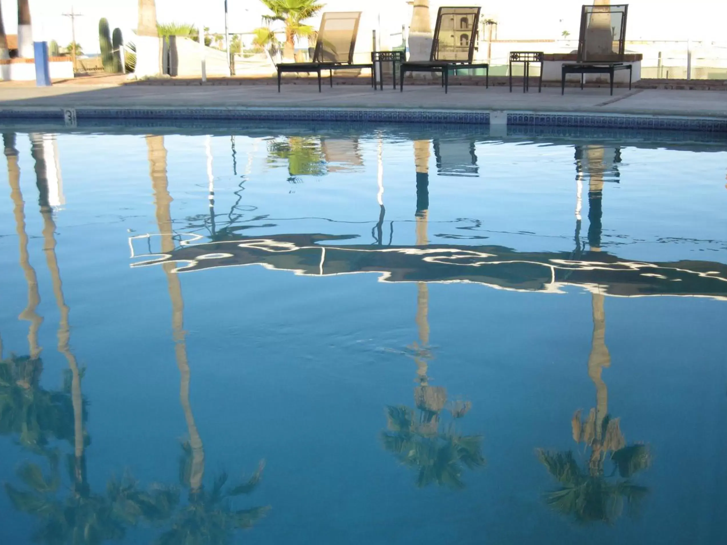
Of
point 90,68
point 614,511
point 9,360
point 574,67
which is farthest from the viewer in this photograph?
point 90,68

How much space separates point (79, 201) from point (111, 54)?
18803mm

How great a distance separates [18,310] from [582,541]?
6.91 feet

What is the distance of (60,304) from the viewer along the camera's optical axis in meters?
2.88

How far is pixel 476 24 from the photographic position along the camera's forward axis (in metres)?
10.0

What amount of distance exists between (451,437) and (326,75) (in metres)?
13.1

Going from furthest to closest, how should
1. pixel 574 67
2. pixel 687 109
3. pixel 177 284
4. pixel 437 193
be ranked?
pixel 574 67
pixel 687 109
pixel 437 193
pixel 177 284

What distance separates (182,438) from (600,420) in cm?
99

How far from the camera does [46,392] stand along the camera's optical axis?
2.16m

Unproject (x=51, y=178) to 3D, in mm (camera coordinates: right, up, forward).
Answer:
(-2099, 634, 5556)

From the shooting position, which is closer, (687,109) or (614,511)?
(614,511)

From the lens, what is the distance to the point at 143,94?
10.9 m

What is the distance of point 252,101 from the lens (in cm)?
909

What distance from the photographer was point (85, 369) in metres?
2.31

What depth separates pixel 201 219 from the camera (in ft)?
13.7

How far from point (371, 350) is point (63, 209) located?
2.77m

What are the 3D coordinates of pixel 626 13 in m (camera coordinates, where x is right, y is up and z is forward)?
(3.02, 2.96, 9.30)

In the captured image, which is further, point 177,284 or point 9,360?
point 177,284

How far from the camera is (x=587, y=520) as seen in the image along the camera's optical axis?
153cm

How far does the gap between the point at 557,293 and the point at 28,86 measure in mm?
13747

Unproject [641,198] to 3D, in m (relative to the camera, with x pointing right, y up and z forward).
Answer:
(1.55, 0.41, 4.51)

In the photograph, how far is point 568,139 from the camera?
7139mm

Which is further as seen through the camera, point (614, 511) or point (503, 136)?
point (503, 136)
